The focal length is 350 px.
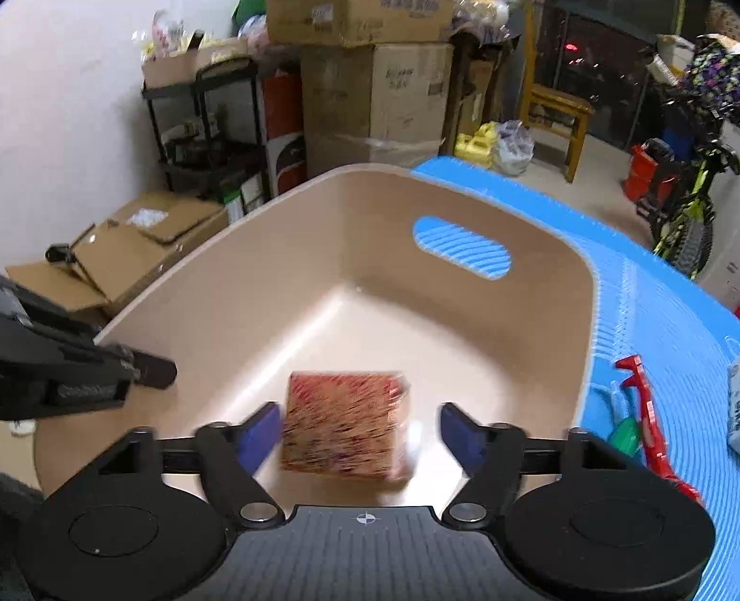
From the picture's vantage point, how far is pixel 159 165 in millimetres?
916

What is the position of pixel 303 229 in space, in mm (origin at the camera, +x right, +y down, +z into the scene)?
(-48, -52, 252)

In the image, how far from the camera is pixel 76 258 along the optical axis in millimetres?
628

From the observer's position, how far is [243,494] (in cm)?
5.9

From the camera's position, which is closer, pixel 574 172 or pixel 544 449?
pixel 544 449

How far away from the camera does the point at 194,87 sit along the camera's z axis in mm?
633

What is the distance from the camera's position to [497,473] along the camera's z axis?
6.8 cm

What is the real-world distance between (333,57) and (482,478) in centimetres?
92.1

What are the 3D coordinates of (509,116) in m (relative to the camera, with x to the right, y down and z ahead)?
(0.734, -0.992, 1.601)

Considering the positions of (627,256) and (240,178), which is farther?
(240,178)

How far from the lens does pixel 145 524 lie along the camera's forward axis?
43 mm

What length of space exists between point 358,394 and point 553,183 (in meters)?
1.81

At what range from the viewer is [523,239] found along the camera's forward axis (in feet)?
0.75

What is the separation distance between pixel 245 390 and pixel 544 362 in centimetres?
21.5

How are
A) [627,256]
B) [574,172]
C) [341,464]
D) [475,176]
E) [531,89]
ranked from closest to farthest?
[341,464]
[627,256]
[475,176]
[531,89]
[574,172]

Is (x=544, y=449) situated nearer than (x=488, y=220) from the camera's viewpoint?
Yes

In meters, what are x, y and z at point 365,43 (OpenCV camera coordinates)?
(-0.008, -0.567, 0.629)

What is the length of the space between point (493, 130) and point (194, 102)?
1.26 m

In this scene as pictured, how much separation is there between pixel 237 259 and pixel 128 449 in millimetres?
155

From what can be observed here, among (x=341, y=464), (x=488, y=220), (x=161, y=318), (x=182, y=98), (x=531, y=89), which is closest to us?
(x=341, y=464)

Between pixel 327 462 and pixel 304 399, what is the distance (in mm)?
32

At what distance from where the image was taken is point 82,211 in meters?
0.80

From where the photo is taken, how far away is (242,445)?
0.09 m
